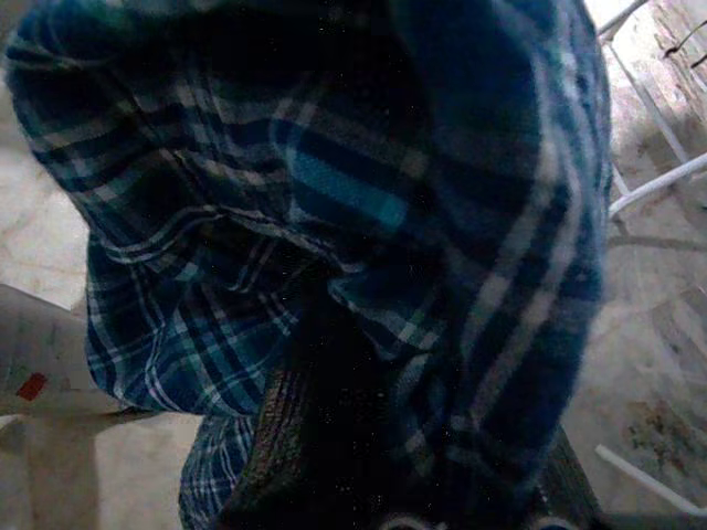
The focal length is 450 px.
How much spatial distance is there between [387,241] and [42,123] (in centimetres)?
5.6

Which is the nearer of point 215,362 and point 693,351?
point 215,362

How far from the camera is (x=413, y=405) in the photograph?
0.062 meters

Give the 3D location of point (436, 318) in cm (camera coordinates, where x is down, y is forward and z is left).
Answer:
(0.8, 6.1, -1.1)

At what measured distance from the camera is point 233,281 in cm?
9.6

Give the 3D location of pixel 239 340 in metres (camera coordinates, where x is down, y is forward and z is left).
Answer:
(0.019, 0.104, 0.027)

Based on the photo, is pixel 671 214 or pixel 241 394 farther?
pixel 671 214

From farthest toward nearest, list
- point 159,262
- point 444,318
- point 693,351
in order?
1. point 693,351
2. point 159,262
3. point 444,318

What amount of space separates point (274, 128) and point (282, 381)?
0.116 ft

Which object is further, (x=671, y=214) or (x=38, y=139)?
(x=671, y=214)

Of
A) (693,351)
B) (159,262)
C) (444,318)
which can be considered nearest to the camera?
(444,318)

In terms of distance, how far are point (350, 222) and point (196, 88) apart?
0.099 ft

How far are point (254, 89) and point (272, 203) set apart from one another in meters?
0.018

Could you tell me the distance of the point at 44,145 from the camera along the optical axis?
71mm

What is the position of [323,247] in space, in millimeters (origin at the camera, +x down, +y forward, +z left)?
(-2, 67, 5)

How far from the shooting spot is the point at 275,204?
0.072 meters

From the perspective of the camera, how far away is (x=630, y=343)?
97.7 cm

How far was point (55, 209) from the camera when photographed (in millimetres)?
811

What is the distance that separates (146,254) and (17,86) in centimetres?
3.6

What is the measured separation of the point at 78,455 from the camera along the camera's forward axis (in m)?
0.709

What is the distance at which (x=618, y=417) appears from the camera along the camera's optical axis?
92.2 centimetres

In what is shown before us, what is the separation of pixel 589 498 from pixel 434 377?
25 millimetres

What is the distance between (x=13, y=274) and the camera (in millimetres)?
764
